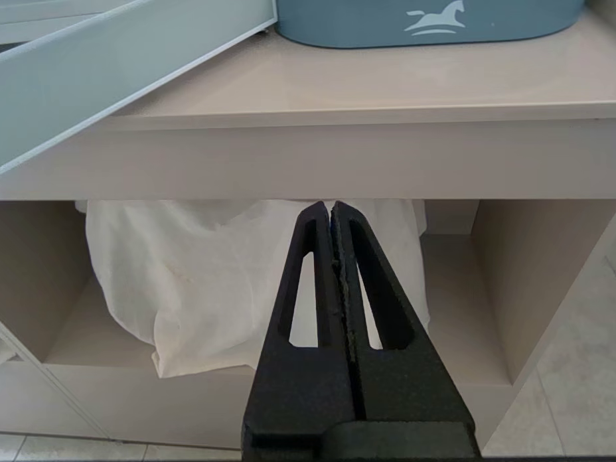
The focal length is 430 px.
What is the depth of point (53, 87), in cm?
30.6
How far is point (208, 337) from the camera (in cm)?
72.6
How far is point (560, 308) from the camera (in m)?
0.54
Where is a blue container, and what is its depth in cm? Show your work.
Location: (335, 24)
Edge pixels: (278, 24), (573, 24)
Size in pixels = 573 - 278 = 295 px
Real size ≈ 29.9 cm
Distance from the camera = focal length × real size / size in pixels = 430 × 29.9 / 295 = 43.6 cm
